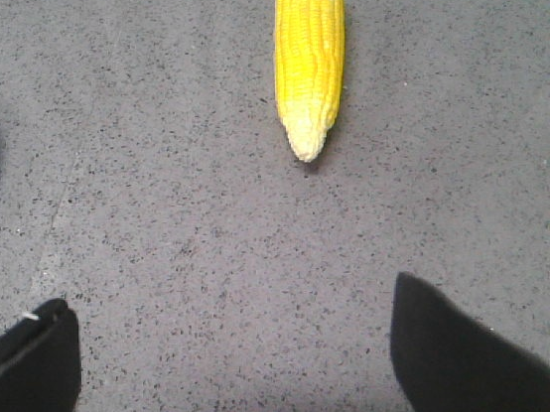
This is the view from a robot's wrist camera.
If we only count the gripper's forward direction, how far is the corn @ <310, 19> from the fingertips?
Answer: ~266 millimeters
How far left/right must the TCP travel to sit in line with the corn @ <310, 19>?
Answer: right: 51 millimeters
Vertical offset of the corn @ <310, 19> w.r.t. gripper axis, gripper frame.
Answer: up: 66 millimeters
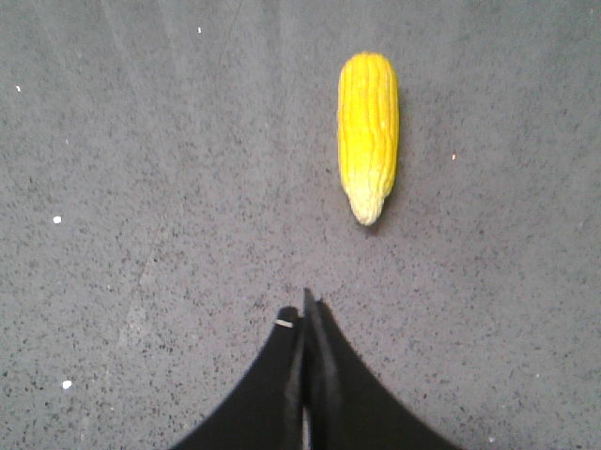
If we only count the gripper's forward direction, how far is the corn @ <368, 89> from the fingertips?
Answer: ~294 millimeters
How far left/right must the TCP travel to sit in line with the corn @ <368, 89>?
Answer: right: 53 millimeters
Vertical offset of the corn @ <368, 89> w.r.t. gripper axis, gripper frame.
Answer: up: 33 millimeters
